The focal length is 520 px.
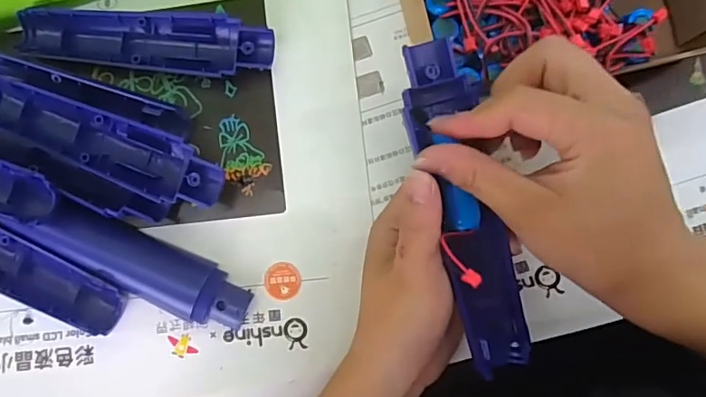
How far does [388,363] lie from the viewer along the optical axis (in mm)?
267

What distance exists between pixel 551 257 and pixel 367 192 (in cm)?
12.0

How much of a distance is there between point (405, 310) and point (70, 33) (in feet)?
0.904

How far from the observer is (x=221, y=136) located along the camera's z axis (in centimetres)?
32.8

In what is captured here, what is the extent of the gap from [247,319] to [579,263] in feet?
0.621

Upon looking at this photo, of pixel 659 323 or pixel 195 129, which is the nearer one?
pixel 659 323

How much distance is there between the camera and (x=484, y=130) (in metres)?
0.240

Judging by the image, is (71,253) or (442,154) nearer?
(442,154)

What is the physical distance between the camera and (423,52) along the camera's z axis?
257 mm

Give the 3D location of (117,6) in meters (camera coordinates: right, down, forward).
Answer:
(-0.157, -0.128, 0.327)

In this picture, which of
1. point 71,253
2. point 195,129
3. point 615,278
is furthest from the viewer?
point 195,129

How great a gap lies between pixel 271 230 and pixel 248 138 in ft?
0.200

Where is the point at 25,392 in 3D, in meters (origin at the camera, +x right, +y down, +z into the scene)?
(-0.207, 0.122, 0.310)

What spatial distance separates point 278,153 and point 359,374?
0.142 metres

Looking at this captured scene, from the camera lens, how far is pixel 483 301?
0.267 meters

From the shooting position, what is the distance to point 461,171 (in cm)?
24.3

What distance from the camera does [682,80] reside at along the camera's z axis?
333mm

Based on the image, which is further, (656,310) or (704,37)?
(704,37)

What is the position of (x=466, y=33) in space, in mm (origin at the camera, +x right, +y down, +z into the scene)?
(59, -87, 276)

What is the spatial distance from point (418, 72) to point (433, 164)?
4.7 centimetres

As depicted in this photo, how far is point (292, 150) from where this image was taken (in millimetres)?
328

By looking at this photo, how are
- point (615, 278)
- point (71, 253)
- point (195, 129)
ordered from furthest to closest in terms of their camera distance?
point (195, 129) → point (71, 253) → point (615, 278)

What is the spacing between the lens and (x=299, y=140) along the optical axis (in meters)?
0.328
